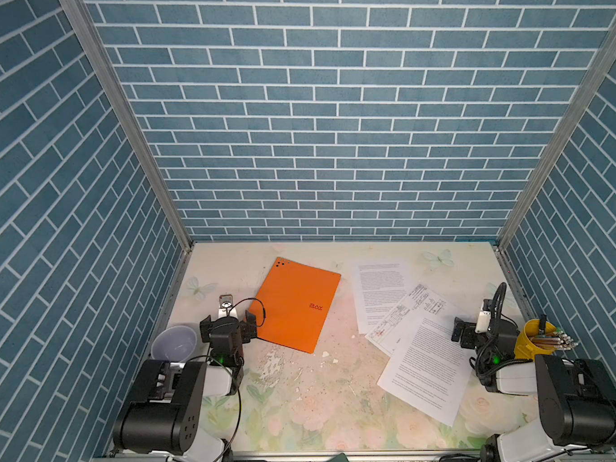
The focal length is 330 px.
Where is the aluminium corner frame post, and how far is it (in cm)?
(549, 167), 101.7 cm
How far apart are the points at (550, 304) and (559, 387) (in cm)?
63.5
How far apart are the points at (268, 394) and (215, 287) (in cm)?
42.1
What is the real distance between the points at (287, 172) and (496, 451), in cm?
91.3
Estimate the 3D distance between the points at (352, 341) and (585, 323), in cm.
62.3
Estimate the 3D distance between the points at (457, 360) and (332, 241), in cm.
61.5
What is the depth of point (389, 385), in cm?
89.8
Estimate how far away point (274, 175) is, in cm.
106.0
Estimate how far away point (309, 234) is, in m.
1.259
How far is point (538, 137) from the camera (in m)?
0.969
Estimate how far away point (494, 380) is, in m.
0.702
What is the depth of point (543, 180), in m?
1.048
